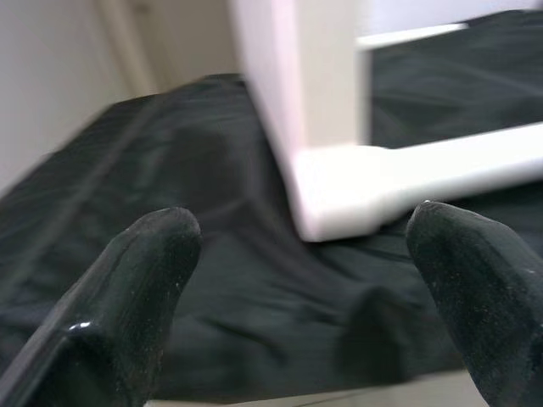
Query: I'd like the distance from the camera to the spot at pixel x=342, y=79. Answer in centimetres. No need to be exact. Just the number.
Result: 16
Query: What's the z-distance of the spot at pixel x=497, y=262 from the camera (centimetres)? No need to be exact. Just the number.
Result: 7
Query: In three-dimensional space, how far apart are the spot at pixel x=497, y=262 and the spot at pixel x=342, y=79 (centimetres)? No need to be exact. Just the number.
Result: 12
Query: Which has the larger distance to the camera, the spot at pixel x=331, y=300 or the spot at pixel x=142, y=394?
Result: spot at pixel x=331, y=300
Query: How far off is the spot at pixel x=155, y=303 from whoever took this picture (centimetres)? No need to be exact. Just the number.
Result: 7
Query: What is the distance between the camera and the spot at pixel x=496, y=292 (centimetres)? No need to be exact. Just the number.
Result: 6
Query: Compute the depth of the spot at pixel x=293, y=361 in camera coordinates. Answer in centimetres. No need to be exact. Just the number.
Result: 16
